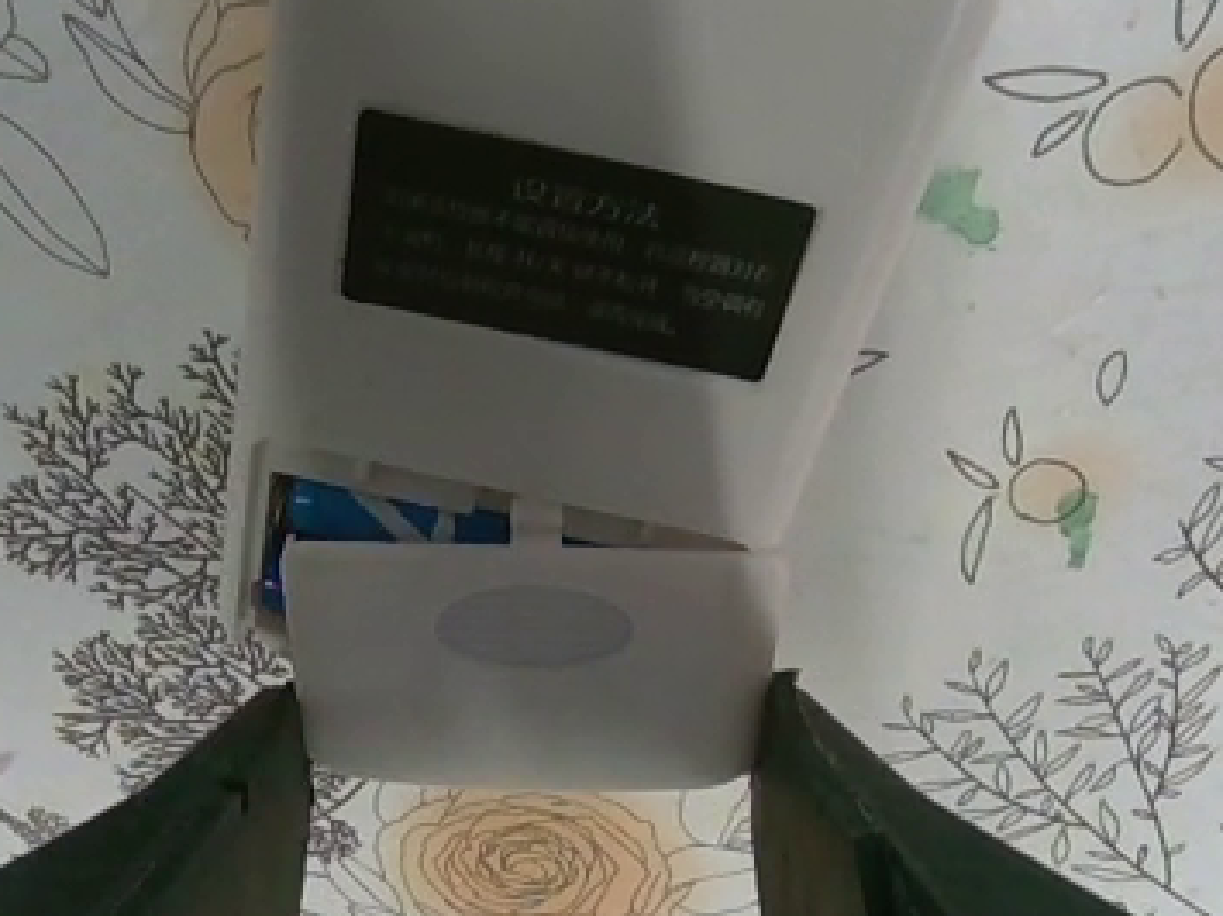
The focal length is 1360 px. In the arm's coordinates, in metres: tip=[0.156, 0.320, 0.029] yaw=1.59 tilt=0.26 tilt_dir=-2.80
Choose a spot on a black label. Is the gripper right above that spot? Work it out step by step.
Black label: at (484, 232)
Going straight down, the gripper lands at: (536, 715)
Offset right in the picture ≈ -0.003 m
Offset up in the picture ≈ 0.059 m
Picture right, in the arm's axes = (cos(yaw), sin(yaw)) = (cos(1.59), sin(1.59)) = (-0.019, 1.000)
Picture up, in the arm's axes = (-sin(yaw), cos(yaw)) = (-1.000, -0.019)
Move = offset right × picture right + offset up × picture up = -0.003 × (-0.019, 1.000) + 0.059 × (-1.000, -0.019) = (-0.059, -0.004) m
Target = tip + move = (0.156, 0.320) + (-0.059, -0.004) = (0.097, 0.316) m
Distance to move = √((-0.059)² + (-0.004)²) = 0.059 m
Lined up (within 0.02 m)? 0.059 ≥ 0.02, so no
